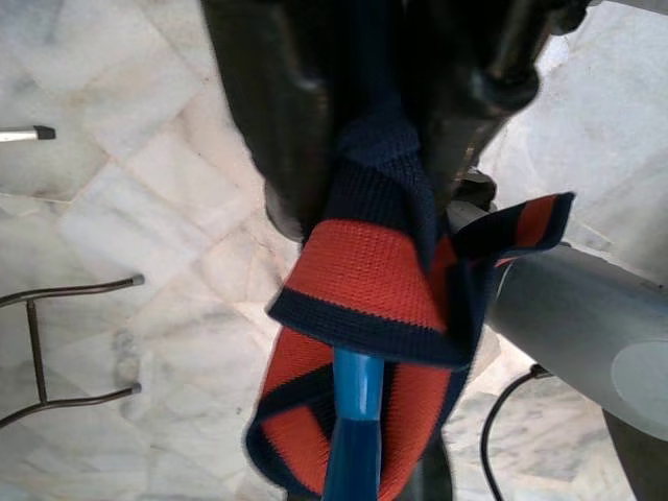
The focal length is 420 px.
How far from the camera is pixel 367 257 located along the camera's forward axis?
6.2 centimetres

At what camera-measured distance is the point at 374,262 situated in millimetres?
62

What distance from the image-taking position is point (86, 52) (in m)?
0.796

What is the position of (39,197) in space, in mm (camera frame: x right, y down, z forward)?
(-669, -138, 943)

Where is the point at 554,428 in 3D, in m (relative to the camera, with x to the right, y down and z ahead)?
(0.644, 0.495, 1.211)

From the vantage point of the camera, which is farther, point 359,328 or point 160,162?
point 160,162

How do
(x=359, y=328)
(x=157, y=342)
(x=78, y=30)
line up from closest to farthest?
(x=359, y=328) → (x=78, y=30) → (x=157, y=342)

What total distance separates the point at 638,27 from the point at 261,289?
0.945 metres

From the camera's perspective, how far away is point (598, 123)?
797 millimetres

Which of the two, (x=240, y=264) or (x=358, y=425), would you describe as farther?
(x=240, y=264)

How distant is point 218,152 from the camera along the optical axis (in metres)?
0.883

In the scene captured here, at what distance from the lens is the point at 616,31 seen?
2.438 ft

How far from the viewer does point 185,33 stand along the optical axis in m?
0.774

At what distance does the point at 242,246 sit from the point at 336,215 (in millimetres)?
988

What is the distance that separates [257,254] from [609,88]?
0.812 metres

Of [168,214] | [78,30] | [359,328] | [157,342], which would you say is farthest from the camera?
[157,342]

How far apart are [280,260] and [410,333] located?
99.1cm

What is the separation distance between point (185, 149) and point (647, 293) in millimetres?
852

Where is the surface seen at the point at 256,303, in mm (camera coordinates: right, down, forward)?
(-205, 118, 1109)

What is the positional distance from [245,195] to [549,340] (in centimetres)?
78.1

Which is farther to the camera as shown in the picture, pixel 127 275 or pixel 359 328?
pixel 127 275

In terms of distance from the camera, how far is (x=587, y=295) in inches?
9.28

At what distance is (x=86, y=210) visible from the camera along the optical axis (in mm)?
954
